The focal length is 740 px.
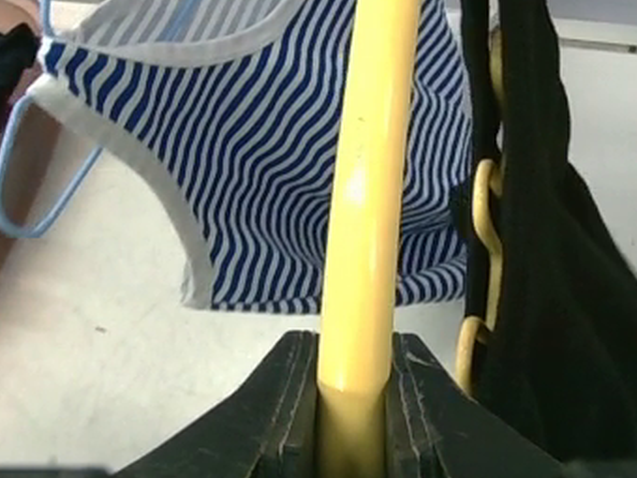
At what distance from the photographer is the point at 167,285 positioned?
2.304 feet

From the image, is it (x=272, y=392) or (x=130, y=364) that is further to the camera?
(x=130, y=364)

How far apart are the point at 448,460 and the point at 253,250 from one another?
35.7 centimetres

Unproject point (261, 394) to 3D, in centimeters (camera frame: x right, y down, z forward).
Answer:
(-0.8, 2.2, 10.3)

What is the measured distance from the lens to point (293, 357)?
120 millimetres

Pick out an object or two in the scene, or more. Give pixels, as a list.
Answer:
- yellow hanger [362,164]

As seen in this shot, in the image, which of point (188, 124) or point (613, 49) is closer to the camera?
point (188, 124)

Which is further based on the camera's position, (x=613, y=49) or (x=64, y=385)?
(x=64, y=385)

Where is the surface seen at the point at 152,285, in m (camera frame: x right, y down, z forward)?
(-0.156, 0.044, 0.708)

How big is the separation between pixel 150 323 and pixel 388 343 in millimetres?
608

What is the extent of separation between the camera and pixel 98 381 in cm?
69.0

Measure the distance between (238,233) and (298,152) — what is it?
0.194ft

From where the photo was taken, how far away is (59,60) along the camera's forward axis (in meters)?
0.31

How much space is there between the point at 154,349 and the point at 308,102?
348mm

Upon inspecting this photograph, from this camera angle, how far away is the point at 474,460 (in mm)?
78

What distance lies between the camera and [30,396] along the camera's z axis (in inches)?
27.87

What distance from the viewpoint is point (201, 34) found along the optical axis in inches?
14.36

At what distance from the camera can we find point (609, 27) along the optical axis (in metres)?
0.66
